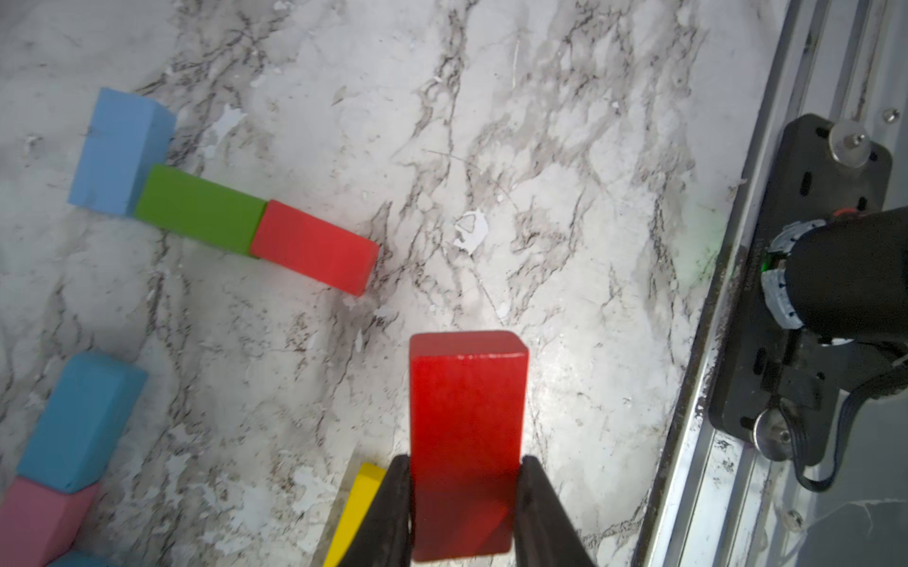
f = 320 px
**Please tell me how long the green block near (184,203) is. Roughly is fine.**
2 inches

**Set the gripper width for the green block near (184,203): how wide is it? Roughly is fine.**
1 inch

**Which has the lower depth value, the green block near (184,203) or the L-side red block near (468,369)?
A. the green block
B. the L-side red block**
B

